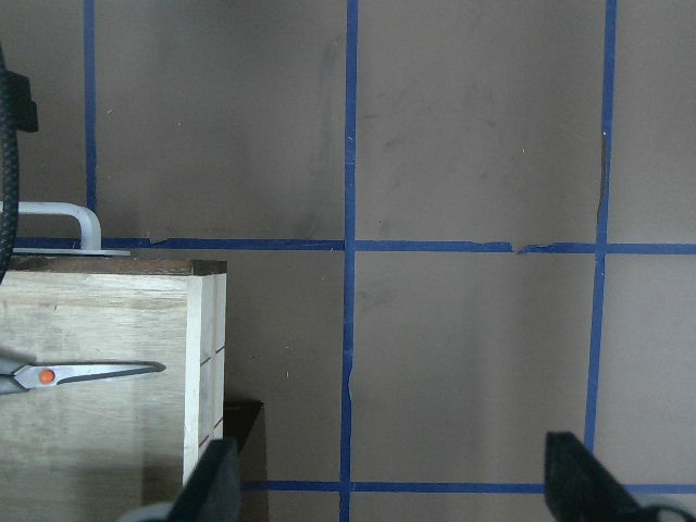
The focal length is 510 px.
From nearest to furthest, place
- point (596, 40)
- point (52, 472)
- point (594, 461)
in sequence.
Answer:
point (594, 461)
point (52, 472)
point (596, 40)

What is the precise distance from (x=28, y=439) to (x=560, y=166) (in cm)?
49.3

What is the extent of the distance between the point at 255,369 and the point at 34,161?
0.28 m

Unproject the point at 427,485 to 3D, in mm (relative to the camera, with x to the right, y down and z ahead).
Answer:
(77, 219, 497)

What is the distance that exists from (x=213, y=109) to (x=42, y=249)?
20.4cm

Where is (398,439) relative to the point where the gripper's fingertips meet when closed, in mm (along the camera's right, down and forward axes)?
(36, 115, 333)

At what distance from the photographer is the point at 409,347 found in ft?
1.59

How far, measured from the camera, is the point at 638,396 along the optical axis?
49.0 centimetres

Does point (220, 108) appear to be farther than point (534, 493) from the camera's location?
No

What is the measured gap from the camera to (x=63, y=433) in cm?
36.3

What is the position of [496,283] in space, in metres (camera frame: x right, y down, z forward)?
(0.140, 0.019, 0.481)

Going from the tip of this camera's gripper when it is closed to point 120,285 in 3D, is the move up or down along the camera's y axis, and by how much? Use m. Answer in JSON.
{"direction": "up", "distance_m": 0.043}

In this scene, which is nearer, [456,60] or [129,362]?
[129,362]

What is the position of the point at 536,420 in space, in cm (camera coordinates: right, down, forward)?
(18.2, 15.3, 49.2)

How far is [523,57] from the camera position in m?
0.46

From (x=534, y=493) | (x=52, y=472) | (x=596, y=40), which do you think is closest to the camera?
(x=52, y=472)

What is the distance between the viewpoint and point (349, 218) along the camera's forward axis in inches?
18.73

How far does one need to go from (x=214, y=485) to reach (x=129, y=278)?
24.0 centimetres

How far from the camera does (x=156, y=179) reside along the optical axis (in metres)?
0.47

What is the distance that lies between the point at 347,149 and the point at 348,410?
0.25 meters

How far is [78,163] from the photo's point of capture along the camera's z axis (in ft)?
1.55

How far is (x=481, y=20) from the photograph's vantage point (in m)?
0.46

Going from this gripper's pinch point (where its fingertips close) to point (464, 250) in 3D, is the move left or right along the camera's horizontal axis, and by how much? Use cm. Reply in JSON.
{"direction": "right", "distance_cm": 9.7}

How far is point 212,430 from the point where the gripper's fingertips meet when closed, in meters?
0.22

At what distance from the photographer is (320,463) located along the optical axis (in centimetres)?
49.5

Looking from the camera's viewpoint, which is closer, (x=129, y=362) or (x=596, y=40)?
(x=129, y=362)

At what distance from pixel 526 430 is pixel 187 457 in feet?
1.08
